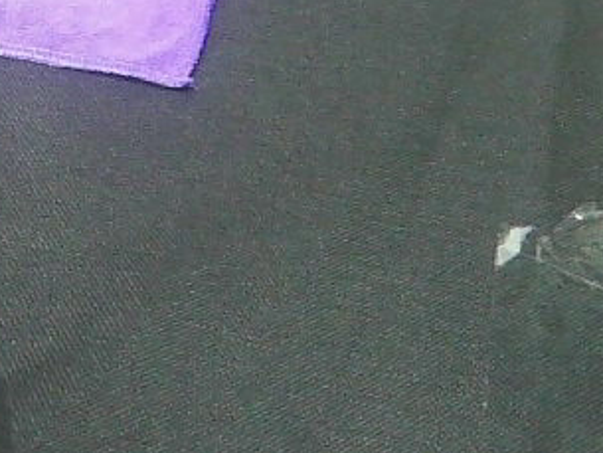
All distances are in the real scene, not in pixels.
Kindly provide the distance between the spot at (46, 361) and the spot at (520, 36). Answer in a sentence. The distance from the spot at (46, 361) to the spot at (520, 36) is 24.5 cm.
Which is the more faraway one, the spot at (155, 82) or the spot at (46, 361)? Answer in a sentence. Of the two, the spot at (155, 82) and the spot at (46, 361), the farther is the spot at (155, 82).
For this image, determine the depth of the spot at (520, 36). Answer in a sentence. The distance from the camera to the spot at (520, 36) is 44.1 cm.
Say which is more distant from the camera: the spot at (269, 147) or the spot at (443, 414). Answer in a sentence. Of the two, the spot at (269, 147) and the spot at (443, 414), the farther is the spot at (269, 147).
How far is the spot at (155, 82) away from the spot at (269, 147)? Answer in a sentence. The estimated distance from the spot at (269, 147) to the spot at (155, 82) is 6.1 cm.
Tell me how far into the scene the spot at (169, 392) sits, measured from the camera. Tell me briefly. The scene depth at the spot at (169, 392) is 35.4 cm.
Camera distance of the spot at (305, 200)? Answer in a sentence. The spot at (305, 200) lies at roughly 39.6 cm from the camera.
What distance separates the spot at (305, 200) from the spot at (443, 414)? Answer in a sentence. The vector from the spot at (305, 200) to the spot at (443, 414) has a length of 10.2 cm.
